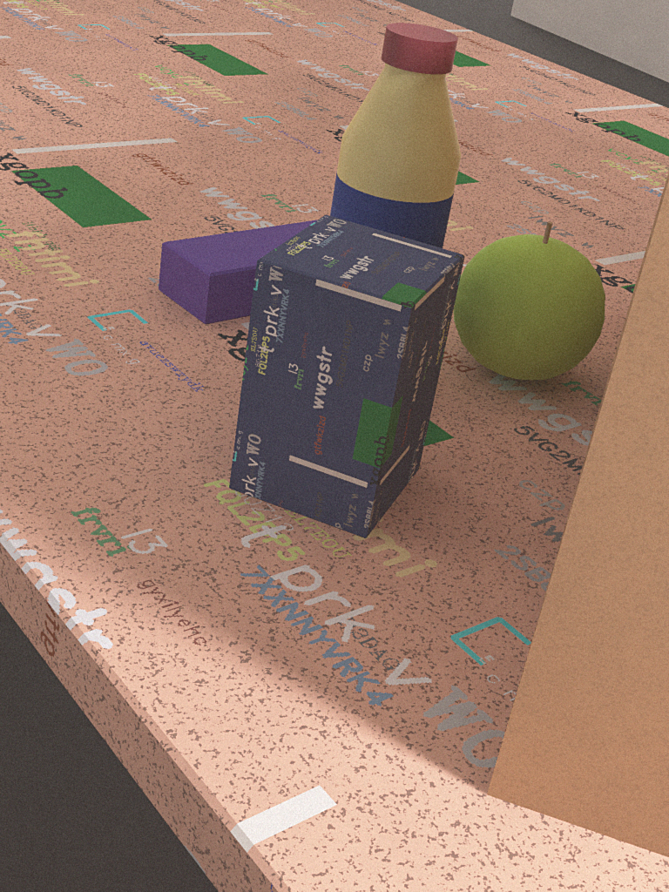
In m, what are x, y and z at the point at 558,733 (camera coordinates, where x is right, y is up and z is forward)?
(0.062, -0.080, 0.340)

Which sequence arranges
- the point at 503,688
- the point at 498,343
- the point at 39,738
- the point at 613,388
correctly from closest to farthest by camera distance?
the point at 613,388 → the point at 503,688 → the point at 498,343 → the point at 39,738

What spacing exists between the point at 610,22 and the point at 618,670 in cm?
527.2

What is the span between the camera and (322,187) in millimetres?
801

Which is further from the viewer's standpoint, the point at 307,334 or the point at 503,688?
the point at 307,334

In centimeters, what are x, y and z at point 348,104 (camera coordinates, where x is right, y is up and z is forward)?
(1.2, 27.5, 98.5)

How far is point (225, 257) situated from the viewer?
604 millimetres

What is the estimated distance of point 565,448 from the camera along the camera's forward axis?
54.6 cm

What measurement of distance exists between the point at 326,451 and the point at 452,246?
32.5 centimetres

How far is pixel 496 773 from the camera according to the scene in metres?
0.35

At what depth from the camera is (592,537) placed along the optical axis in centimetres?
30.8

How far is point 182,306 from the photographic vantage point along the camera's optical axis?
609mm

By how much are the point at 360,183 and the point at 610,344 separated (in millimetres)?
201

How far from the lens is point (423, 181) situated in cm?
51.0

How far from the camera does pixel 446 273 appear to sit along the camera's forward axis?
0.44 m

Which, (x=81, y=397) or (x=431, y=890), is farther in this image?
(x=81, y=397)

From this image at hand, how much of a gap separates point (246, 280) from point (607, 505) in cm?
33.2
